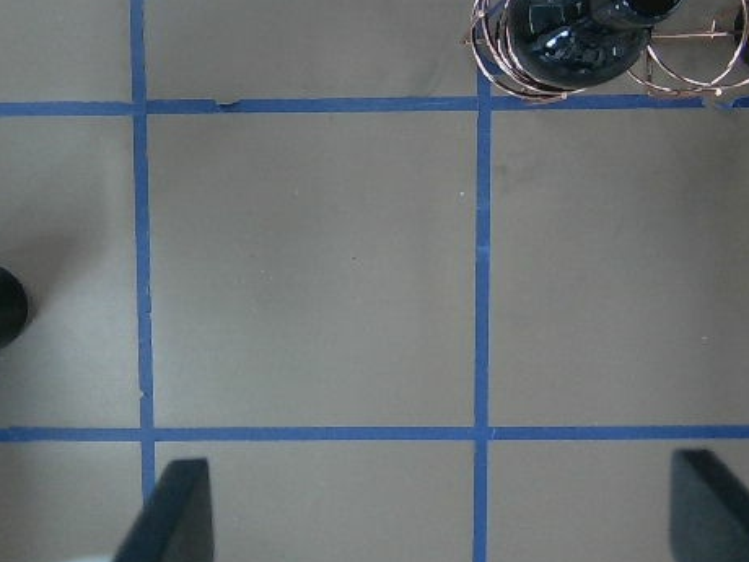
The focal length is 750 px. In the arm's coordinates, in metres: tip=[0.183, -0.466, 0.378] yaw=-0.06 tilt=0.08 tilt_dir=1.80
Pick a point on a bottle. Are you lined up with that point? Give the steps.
Bottle: at (583, 12)
Where the gripper would land: (412, 265)
Offset right in the picture: about 0.076 m
Offset up in the picture: about 0.135 m
Picture right, in the arm's axes = (cos(yaw), sin(yaw)) = (cos(-0.06), sin(-0.06)) = (0.998, -0.060)
Picture up, in the arm's axes = (-sin(yaw), cos(yaw)) = (0.060, 0.998)
Move = offset right * picture right + offset up * picture up = 0.076 * (0.998, -0.060) + 0.135 * (0.060, 0.998) = (0.084, 0.130) m
New position = tip + move = (0.183, -0.466) + (0.084, 0.130) = (0.267, -0.336) m
Length of the move = sqrt(0.084^2 + 0.130^2) = 0.155 m
Lined up (within 0.02 m)? 0.155 >= 0.02, so no
